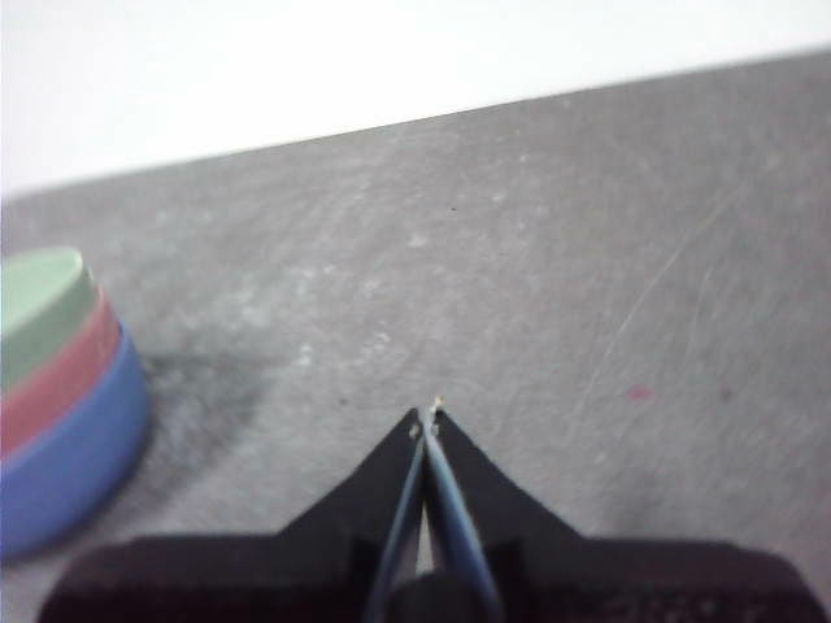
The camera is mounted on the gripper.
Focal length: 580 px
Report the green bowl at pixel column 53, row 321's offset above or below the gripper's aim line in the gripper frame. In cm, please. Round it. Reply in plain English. The TCP, moving up or down in the end effector's frame to center on the green bowl at pixel column 53, row 321, needs to go 3 centimeters down.
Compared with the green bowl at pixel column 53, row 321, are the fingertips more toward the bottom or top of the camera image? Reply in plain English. The fingertips are closer to the bottom edge than the green bowl at pixel column 53, row 321.
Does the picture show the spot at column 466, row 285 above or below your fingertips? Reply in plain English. In the picture, the spot at column 466, row 285 is above the fingertips.
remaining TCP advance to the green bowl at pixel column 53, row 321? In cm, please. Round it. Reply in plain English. To be level with the green bowl, the gripper must still advance 14 centimeters.
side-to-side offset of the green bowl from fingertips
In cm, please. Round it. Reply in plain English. The side offset from the fingertips to the green bowl works out to 17 centimeters left.
